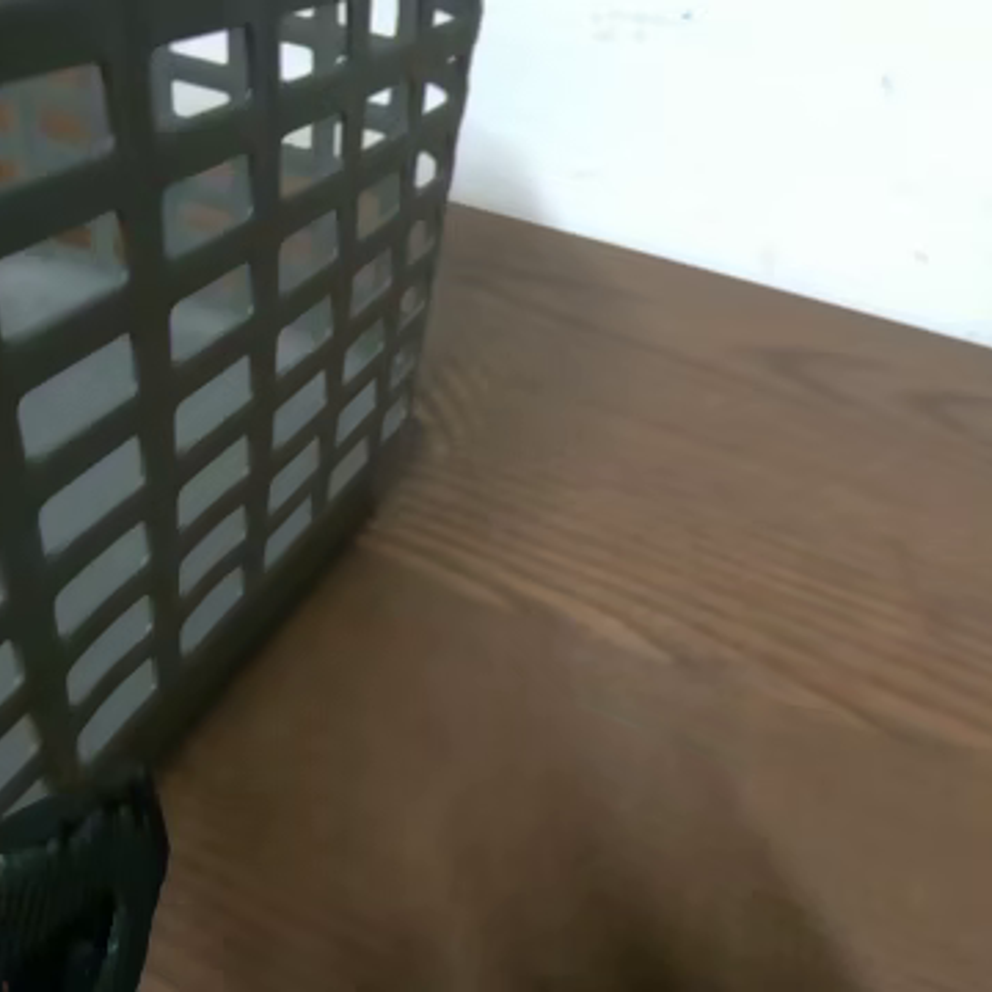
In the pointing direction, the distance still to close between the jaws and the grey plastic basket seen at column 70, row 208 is 6.9 centimeters.
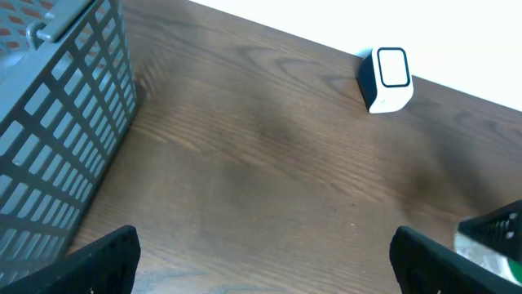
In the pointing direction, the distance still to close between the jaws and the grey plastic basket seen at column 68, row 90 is 16.6 centimeters.
